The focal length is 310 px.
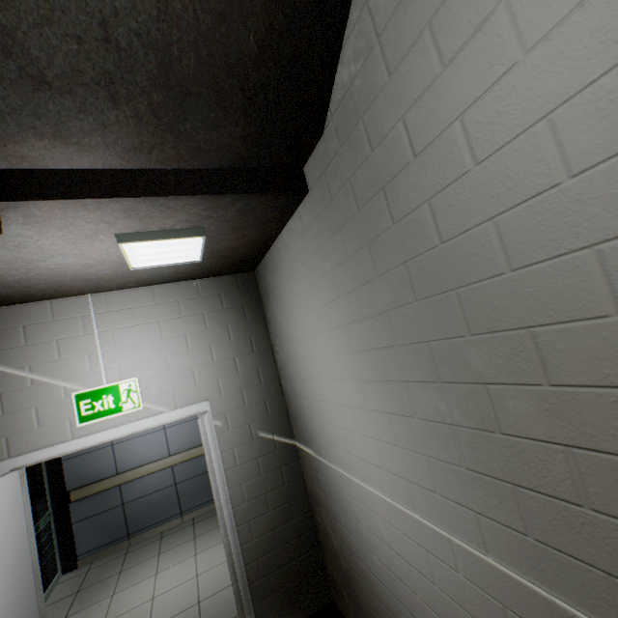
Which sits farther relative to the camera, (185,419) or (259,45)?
(185,419)

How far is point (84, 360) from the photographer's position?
2631mm

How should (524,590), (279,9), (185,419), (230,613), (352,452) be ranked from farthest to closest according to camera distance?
(185,419) → (230,613) → (352,452) → (279,9) → (524,590)

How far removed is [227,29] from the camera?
3.86 feet

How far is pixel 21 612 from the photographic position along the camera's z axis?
81.7 inches

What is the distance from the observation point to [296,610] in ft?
9.38

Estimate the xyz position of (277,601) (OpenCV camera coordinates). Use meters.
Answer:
(-0.29, 2.66, 2.82)

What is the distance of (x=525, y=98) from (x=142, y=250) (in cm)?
205

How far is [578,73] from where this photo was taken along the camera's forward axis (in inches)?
26.9

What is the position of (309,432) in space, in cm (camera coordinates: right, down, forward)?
(0, 108, 272)

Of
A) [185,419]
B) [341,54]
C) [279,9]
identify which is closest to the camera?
[279,9]

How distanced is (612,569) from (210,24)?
6.93ft

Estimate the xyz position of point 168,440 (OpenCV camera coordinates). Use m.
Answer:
(-2.52, 2.37, 5.55)

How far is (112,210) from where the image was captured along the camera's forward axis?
62.1 inches

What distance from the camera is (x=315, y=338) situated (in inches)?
87.8

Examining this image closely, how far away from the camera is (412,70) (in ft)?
3.51

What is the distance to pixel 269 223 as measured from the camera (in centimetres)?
222

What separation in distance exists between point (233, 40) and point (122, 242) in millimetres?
1208

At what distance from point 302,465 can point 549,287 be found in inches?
113

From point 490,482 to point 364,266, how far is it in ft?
3.30

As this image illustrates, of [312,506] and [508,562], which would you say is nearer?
[508,562]

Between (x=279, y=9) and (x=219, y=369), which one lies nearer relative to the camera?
(x=279, y=9)

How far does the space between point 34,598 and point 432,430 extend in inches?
119
